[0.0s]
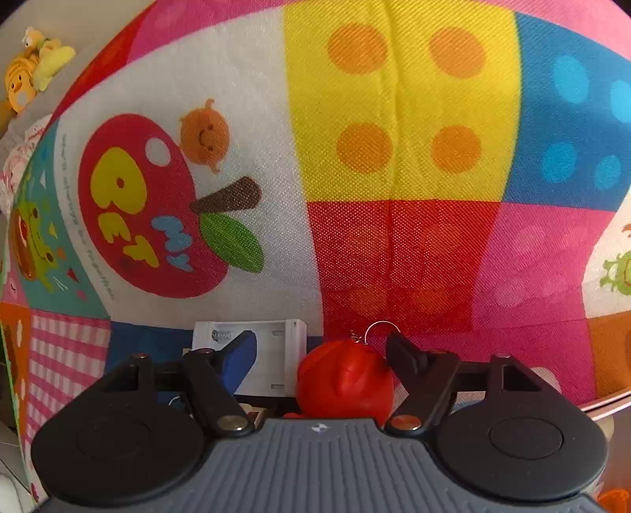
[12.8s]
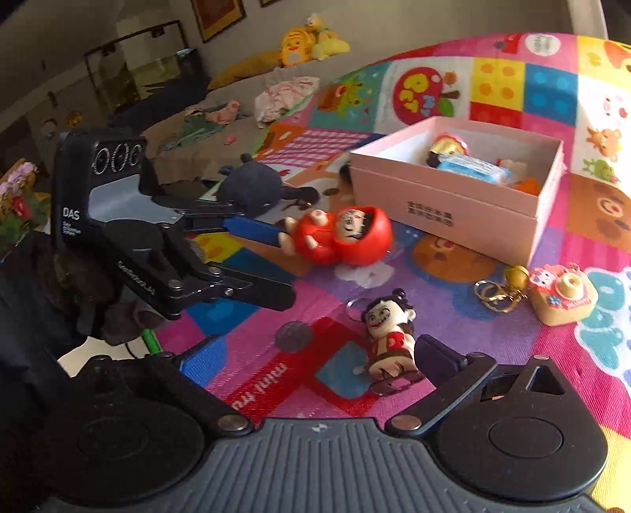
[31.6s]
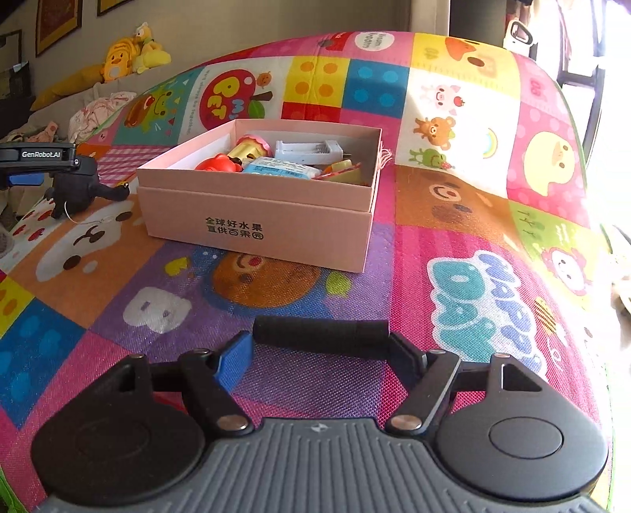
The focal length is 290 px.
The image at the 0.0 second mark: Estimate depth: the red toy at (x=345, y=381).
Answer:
111 mm
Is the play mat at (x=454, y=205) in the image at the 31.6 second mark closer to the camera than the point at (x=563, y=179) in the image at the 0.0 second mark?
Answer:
No
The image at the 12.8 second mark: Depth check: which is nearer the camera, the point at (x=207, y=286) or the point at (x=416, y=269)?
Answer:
The point at (x=207, y=286)
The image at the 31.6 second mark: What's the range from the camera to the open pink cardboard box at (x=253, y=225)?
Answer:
210 mm
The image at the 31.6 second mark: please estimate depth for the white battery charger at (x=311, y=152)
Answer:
330 mm
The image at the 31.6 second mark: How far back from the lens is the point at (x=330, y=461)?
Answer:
46 mm
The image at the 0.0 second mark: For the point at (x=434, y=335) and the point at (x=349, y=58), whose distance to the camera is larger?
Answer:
The point at (x=434, y=335)
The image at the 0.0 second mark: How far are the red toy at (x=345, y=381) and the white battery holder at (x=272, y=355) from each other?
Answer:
73 mm
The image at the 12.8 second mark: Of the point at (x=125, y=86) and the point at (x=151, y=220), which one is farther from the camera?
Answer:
The point at (x=125, y=86)
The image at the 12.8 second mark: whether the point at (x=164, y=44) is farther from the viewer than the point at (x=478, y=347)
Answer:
Yes
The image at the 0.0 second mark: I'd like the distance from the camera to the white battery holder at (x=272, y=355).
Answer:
172 mm
